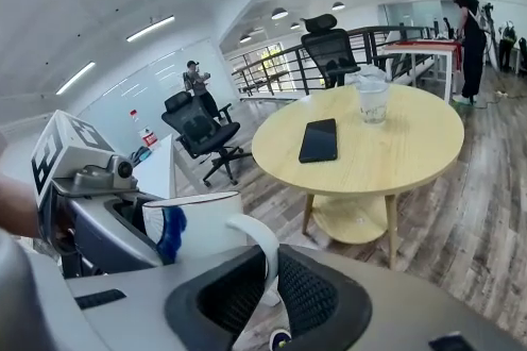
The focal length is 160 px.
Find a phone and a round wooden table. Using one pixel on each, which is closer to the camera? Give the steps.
Phone: at (320, 139), depth ≈ 35.1 cm
Round wooden table: at (360, 146), depth ≈ 29.9 cm
Comparison: 29.9 < 35.1
Closer to the camera: round wooden table
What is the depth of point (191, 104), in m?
1.819
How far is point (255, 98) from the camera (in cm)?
458.7
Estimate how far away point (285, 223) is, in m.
1.113
